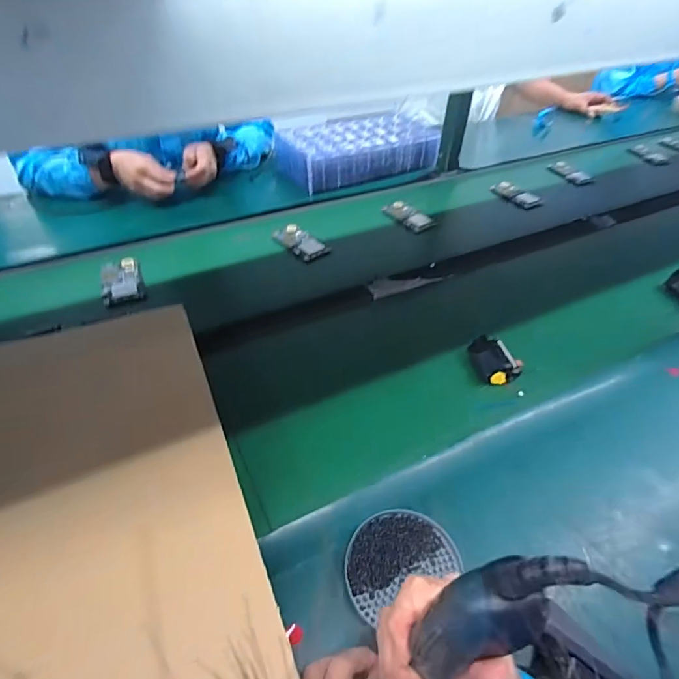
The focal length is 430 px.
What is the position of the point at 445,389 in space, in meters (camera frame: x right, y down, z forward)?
(0.152, 0.072, 0.622)

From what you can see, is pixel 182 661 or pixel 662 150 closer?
pixel 182 661

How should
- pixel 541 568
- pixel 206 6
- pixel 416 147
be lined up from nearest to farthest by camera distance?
pixel 206 6 < pixel 541 568 < pixel 416 147

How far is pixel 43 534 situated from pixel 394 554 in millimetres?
382

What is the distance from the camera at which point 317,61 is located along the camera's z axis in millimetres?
186

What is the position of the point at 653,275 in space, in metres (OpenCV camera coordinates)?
(0.590, -0.121, 0.812)

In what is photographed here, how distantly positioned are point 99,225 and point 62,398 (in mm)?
726

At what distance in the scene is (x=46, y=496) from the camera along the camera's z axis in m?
0.478

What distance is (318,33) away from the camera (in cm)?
18.0

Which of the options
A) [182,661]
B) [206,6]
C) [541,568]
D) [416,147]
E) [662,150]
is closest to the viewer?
[206,6]

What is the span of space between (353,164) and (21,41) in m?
0.963

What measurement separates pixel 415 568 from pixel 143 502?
0.369 metres

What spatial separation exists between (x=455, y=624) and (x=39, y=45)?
294 mm

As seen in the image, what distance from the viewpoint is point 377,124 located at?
3.849ft

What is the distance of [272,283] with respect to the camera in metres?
0.784

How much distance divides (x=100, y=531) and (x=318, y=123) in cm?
103.7

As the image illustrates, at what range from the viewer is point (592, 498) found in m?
0.502

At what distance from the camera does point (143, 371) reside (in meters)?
0.590

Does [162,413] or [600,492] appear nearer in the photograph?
[600,492]

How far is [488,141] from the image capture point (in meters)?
1.687

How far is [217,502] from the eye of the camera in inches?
25.51

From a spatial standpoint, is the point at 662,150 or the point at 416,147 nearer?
the point at 416,147

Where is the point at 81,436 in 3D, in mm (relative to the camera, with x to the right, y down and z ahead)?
(-308, 116, 516)
